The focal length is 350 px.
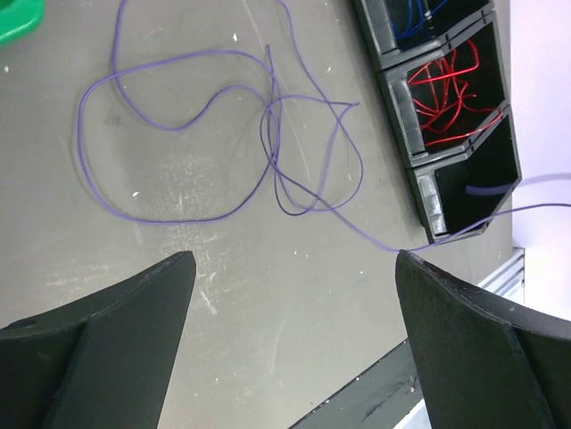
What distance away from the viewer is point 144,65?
0.262 m

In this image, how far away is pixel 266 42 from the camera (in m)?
0.324

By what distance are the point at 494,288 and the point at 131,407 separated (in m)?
0.744

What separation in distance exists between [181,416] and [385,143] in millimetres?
371

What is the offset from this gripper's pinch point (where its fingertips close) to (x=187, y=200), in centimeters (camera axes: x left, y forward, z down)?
(8.7, 14.2, -3.1)

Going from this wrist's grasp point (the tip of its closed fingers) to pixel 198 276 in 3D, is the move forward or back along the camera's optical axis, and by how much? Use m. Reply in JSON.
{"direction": "forward", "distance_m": 0.154}

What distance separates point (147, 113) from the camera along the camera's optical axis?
0.266 meters

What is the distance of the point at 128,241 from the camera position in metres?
0.265

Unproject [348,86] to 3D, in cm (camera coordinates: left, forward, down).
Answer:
(-6.6, 39.3, -14.5)

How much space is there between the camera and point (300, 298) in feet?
1.234

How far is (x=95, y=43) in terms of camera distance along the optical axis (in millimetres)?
241

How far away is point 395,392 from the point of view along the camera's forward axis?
1.628 ft

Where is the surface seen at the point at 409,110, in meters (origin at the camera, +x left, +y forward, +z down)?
(-0.137, 0.398, -0.120)

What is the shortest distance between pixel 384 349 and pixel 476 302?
0.432 m

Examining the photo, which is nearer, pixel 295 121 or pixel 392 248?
pixel 295 121

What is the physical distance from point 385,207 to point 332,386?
23.1 centimetres

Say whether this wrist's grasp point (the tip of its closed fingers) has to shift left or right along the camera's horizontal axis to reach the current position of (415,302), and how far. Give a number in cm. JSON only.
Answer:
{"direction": "right", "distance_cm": 4.3}

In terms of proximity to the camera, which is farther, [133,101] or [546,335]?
[133,101]

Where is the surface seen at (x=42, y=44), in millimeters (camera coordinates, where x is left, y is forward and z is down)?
(160, 223, -110)

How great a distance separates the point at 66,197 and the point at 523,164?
786 mm

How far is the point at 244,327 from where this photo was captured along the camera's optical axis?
336 millimetres

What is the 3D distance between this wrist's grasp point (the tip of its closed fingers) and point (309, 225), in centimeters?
22.7

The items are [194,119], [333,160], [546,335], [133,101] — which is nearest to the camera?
[546,335]

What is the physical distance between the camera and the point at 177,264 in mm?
130

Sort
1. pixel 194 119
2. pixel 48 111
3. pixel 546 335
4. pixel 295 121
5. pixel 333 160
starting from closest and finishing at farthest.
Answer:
pixel 546 335
pixel 48 111
pixel 194 119
pixel 295 121
pixel 333 160

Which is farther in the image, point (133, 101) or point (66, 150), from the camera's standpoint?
point (133, 101)

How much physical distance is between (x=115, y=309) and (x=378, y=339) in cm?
43.8
